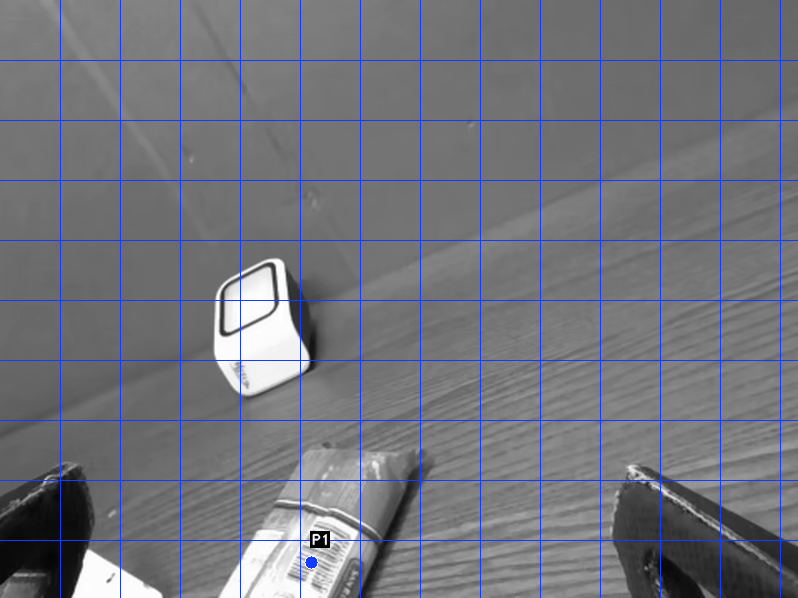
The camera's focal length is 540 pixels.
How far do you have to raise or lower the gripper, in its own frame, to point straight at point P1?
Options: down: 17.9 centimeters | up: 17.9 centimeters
down: 17.9 centimeters

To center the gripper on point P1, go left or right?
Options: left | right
left

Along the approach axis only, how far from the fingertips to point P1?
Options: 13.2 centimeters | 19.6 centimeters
13.2 centimeters

